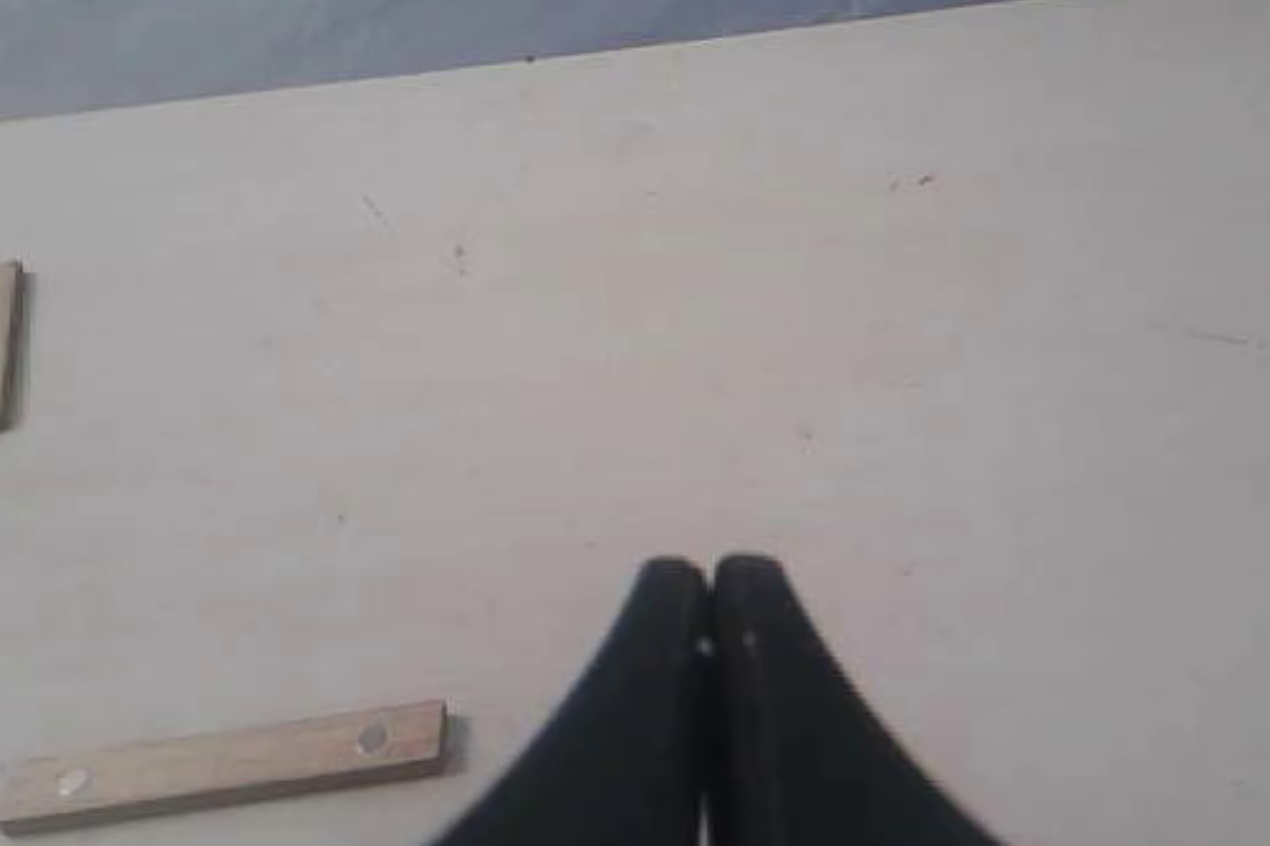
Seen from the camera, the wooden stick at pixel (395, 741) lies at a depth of 32.4 centimetres.
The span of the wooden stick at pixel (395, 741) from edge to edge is 1.9 centimetres.
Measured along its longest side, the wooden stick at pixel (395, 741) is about 11.3 centimetres.
